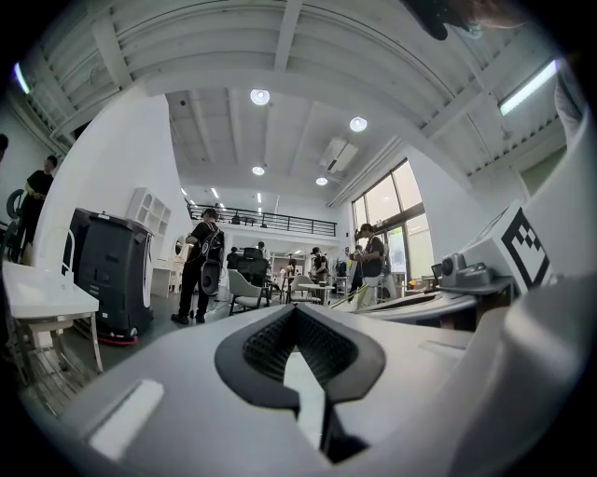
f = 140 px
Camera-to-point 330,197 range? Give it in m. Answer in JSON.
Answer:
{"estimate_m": 7.29}
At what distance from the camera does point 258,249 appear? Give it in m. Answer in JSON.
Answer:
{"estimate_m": 2.02}
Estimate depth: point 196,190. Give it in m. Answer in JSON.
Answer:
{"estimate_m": 6.77}
